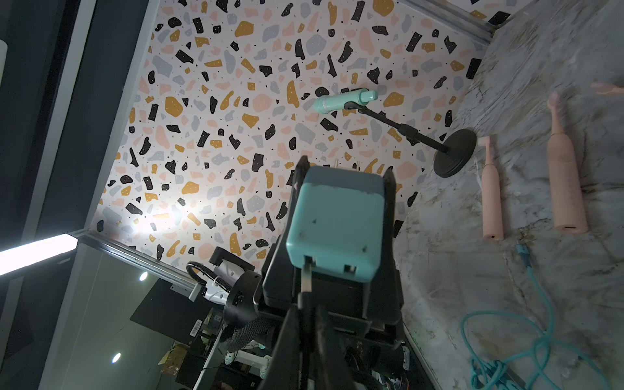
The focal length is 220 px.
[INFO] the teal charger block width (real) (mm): 39
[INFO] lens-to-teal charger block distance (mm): 95
